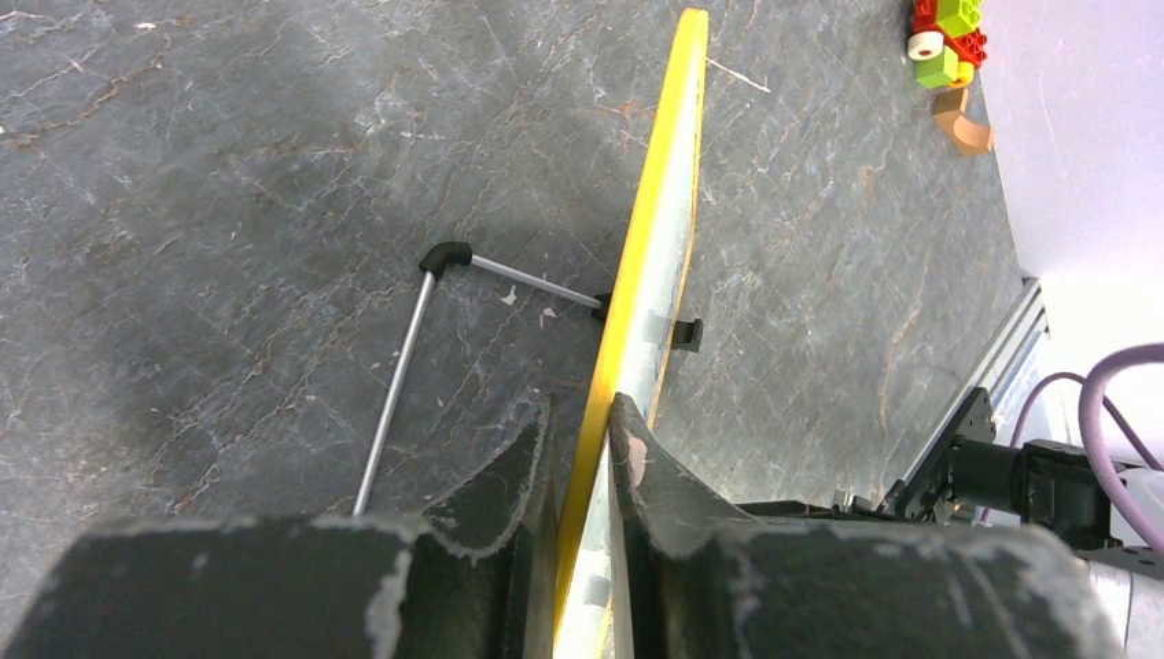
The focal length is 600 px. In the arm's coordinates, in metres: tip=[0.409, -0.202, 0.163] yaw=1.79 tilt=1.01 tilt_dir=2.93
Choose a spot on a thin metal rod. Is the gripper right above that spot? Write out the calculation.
Thin metal rod: pixel (430, 280)
Going straight down, the gripper lands at: (403, 371)
Error right in the picture ≈ 0.013 m
Error up in the picture ≈ 0.043 m
Picture right, in the arm's axes = (cos(yaw), sin(yaw)) = (cos(1.79), sin(1.79)) = (-0.217, 0.976)
Picture up, in the arm's axes = (-sin(yaw), cos(yaw)) = (-0.976, -0.217)
Move = error right × picture right + error up × picture up = 0.013 × (-0.217, 0.976) + 0.043 × (-0.976, -0.217) = (-0.045, 0.003) m
New position = tip + move = (0.409, -0.202) + (-0.045, 0.003) = (0.364, -0.199) m
Distance to move = √((-0.045)² + 0.003²) = 0.045 m
Lined up (within 0.02 m)? 0.045 ≥ 0.02, so no
